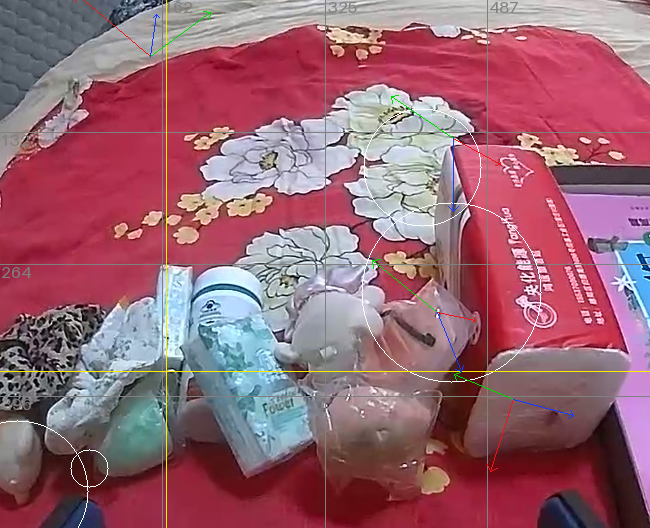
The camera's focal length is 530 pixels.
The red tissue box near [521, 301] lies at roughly 9.3 inches from the camera.
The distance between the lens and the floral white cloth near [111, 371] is 10.1 inches.
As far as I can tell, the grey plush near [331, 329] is 10.7 inches from the camera.
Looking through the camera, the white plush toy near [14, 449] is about 10.0 inches away.
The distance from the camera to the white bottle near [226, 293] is 13.0 inches.
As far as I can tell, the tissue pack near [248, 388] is 9.8 inches from the camera.
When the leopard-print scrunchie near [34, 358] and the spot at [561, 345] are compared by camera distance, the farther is the leopard-print scrunchie near [34, 358].
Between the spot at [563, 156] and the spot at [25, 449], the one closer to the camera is the spot at [25, 449].
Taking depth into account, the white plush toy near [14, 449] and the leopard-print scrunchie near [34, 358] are 2.3 inches apart.
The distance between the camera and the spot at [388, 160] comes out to 19.6 inches.
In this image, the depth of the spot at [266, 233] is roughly 17.0 inches.
